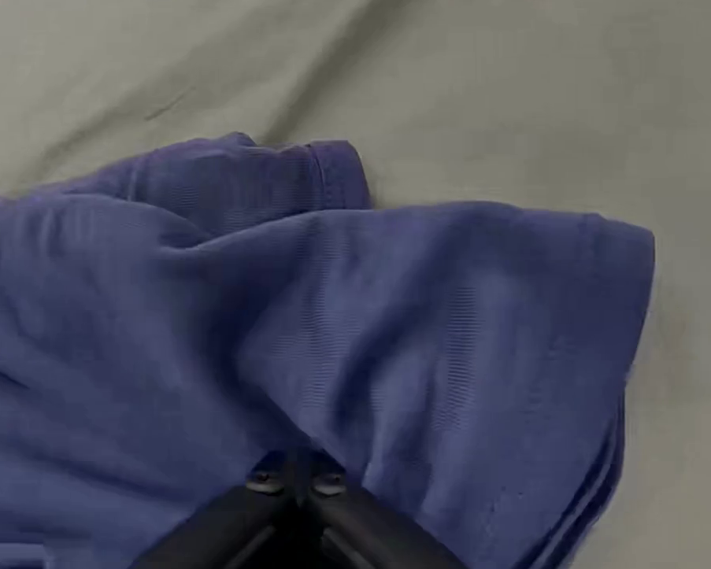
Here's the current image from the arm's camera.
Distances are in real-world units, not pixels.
Prompt: I want to know how far pixel [606, 92] is from pixel [31, 145].
Response: 30.3 cm

Prompt: Which is at less depth: pixel [606, 92] or pixel [421, 85]?
Response: Pixel [606, 92]

Prompt: Quick one: depth of pixel [31, 145]?
Response: 22.1 cm

Prompt: Is the distance from the camera to pixel [443, 35] greater than the distance to pixel [256, 53]? (Y/N)
Response: N

Prompt: At what distance from the camera does pixel [598, 14] appear?
Response: 13.4 cm

Prompt: What's the depth to pixel [630, 38]?
Response: 12.7 cm

Prompt: Straight-line distance, pixel [421, 85] to pixel [256, 53]?
Response: 8.2 cm

